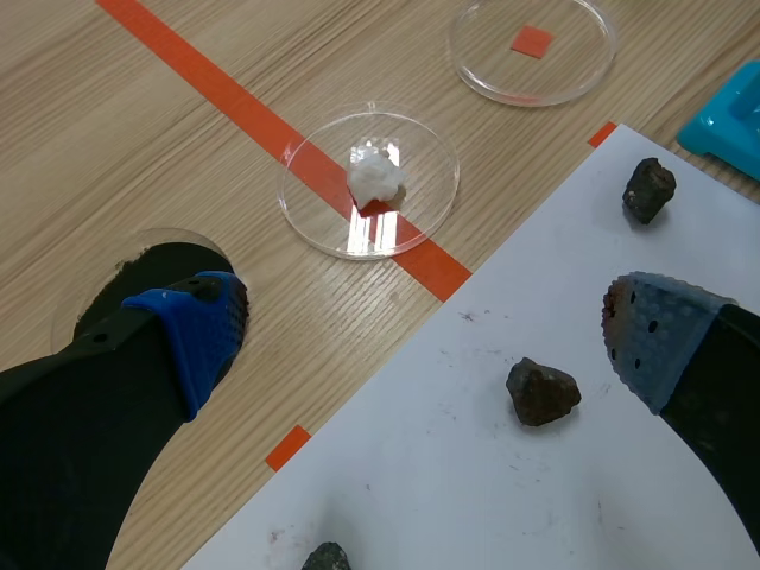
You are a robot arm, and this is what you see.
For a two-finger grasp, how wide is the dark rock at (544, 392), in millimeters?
23 millimeters
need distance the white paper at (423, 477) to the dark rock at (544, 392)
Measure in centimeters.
5.7 centimeters
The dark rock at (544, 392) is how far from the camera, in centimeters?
17.2 centimeters
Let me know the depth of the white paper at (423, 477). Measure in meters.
0.182 meters
